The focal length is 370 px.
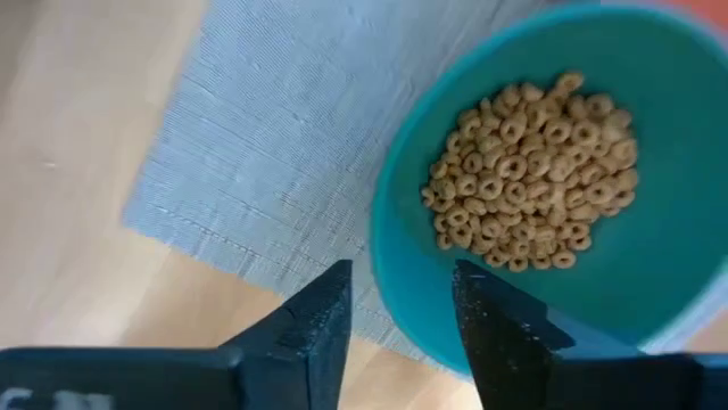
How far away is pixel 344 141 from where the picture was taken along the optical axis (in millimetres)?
192

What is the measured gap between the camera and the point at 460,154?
0.169 metres

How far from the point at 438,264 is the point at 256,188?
0.104 meters

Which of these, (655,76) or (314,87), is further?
(314,87)

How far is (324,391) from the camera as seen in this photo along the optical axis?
70mm

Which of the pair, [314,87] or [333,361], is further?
[314,87]

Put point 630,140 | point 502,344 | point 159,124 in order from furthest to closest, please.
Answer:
point 159,124, point 630,140, point 502,344

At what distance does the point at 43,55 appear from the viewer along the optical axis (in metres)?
0.167

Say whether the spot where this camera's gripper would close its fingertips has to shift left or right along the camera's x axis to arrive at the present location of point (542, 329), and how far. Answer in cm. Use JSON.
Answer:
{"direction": "right", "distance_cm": 2.1}

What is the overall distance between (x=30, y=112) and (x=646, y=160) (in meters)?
0.286

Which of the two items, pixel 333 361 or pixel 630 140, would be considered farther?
pixel 630 140

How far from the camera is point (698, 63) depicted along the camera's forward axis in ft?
0.410

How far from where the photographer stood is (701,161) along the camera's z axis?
0.144 meters

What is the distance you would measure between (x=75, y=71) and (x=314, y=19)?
0.114 meters

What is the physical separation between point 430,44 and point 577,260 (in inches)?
5.05

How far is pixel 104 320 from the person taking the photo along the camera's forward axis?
0.719ft

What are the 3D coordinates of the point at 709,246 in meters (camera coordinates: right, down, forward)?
(0.138, 0.015, 0.147)

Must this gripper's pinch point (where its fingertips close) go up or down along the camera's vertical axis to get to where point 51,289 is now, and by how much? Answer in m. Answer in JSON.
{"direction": "down", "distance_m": 0.027}

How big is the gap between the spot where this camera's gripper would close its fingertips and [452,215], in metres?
0.073

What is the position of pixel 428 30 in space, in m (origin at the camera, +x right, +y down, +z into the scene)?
(0.029, -0.086, 0.176)

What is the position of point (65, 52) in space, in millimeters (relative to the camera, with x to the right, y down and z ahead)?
(-139, -72, 167)

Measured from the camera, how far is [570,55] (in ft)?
0.459

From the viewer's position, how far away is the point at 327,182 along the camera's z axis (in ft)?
0.655

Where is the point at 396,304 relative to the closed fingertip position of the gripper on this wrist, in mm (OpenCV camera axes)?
(0, 15, 22)

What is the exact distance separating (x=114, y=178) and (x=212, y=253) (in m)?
0.063

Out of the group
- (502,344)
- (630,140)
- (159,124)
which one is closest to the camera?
(502,344)

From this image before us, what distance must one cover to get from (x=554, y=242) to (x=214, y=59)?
0.186 m
